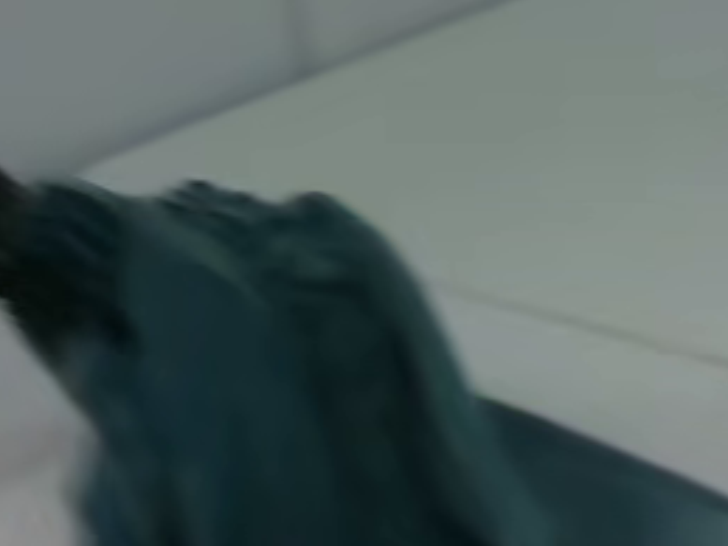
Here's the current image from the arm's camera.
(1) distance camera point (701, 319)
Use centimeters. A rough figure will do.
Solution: 65 centimeters.
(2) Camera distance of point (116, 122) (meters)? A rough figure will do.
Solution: 1.00 meters.
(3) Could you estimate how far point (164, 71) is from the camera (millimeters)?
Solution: 1013 millimeters.
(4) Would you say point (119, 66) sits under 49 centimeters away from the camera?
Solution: No.
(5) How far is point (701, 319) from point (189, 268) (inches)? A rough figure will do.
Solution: 9 inches.
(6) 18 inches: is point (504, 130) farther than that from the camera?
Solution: Yes.
